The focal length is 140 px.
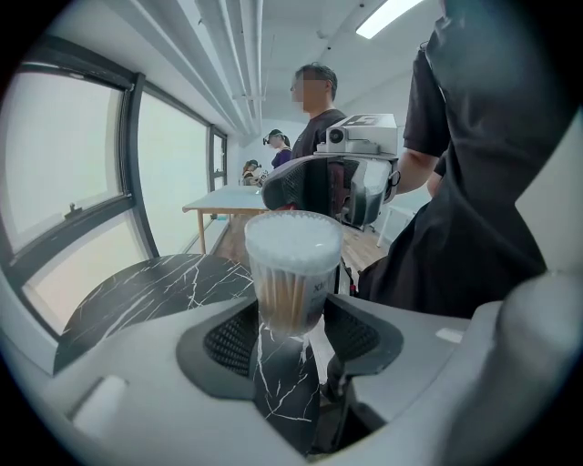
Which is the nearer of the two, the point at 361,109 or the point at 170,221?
the point at 170,221

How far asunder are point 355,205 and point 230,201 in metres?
1.323

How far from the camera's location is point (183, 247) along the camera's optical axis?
54.39 inches

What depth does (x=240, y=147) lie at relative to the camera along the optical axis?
315.4 centimetres

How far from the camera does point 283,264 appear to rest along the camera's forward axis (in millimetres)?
75

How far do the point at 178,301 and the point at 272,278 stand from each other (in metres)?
0.440

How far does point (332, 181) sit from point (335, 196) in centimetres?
2.1

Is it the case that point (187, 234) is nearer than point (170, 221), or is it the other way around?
point (170, 221)

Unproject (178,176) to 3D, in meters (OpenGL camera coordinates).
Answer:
(-1.264, 0.595, -1.239)

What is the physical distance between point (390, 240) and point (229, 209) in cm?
259.9

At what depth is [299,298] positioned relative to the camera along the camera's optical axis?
8.2 cm

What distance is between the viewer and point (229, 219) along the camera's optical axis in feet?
7.814

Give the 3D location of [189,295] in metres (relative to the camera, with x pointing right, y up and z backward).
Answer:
(-0.314, -0.206, -0.341)

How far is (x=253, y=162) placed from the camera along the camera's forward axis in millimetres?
2573

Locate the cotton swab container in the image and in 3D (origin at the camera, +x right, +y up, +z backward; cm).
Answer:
(291,274), at (0.1, -2.6, -7.6)

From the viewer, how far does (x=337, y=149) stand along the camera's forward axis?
0.148 m

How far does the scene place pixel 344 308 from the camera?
79 mm

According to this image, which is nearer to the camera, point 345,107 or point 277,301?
point 277,301
